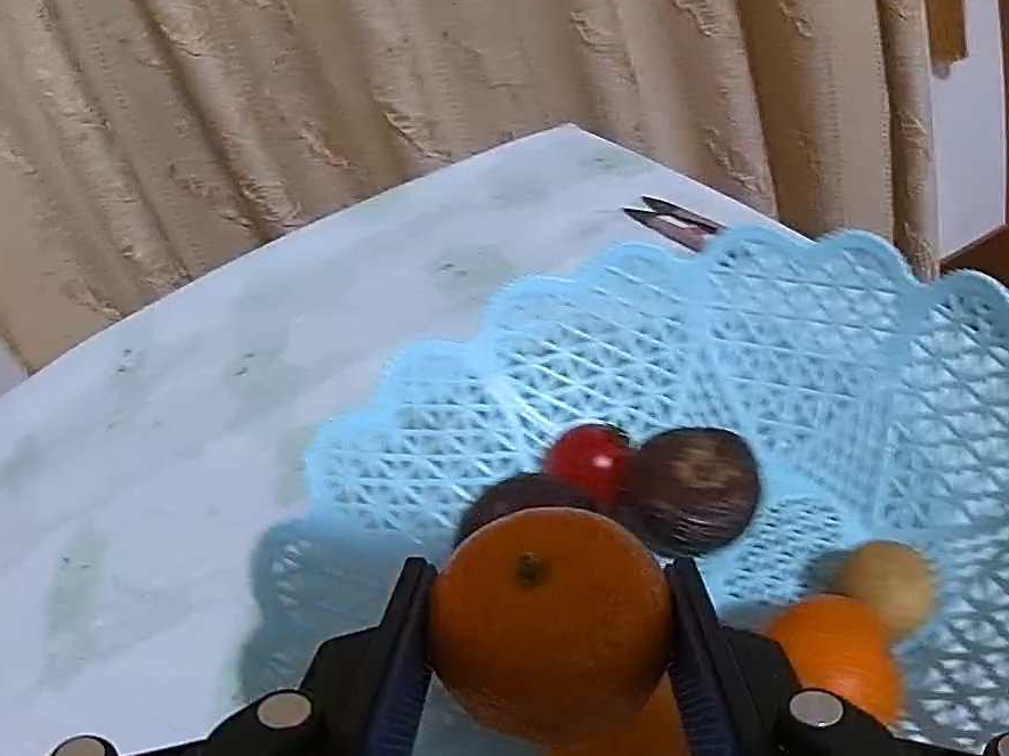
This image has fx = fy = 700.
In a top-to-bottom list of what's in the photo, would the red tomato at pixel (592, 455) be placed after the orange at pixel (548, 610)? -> no
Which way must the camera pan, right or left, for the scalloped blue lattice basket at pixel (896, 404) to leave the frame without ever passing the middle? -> left
